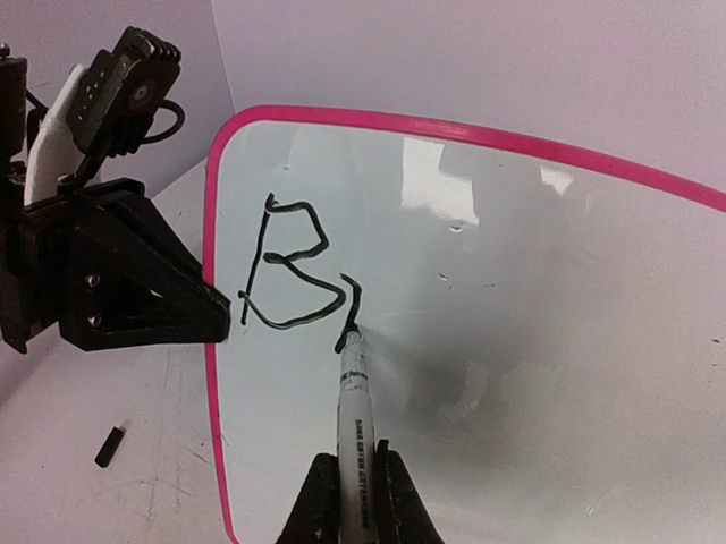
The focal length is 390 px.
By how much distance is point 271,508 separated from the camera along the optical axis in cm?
18.4

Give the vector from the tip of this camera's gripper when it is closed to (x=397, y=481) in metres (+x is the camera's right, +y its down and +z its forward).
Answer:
(0.007, -0.008, -0.020)

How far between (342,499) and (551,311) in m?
0.078

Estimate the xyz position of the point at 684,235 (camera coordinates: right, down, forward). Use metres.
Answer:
(0.094, -0.011, 0.084)

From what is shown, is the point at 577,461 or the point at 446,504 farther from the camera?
the point at 446,504

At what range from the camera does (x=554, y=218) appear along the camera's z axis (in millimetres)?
98

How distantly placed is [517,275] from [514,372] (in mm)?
32

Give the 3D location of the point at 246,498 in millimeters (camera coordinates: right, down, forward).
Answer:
(-60, 126, 189)

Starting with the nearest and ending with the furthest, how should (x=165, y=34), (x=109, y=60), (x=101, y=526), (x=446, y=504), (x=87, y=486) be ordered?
(x=109, y=60)
(x=446, y=504)
(x=101, y=526)
(x=87, y=486)
(x=165, y=34)

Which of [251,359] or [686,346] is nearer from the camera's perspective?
[686,346]

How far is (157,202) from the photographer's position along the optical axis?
0.579 metres

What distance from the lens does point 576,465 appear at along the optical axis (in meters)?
0.115

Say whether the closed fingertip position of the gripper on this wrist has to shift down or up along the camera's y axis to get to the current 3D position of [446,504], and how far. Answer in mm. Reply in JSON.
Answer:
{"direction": "down", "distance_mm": 45}

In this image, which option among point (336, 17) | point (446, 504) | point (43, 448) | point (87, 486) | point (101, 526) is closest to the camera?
point (446, 504)

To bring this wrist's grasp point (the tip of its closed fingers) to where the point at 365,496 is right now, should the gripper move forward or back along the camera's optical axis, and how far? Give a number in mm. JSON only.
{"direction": "back", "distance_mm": 20}

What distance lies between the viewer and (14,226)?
11.4cm

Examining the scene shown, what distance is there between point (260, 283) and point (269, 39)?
0.593m

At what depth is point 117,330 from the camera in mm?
152

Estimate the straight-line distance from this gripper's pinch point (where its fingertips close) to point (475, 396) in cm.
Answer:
4.9

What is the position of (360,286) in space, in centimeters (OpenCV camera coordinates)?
(0.2, 0.4, 12.6)

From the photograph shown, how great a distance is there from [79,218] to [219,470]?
0.149m

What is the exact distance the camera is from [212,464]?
29.3 centimetres

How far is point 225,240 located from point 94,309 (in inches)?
2.83

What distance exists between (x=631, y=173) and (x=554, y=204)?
2.5 centimetres

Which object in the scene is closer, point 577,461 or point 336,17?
point 577,461

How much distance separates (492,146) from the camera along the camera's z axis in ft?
0.326

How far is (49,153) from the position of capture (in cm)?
12.5
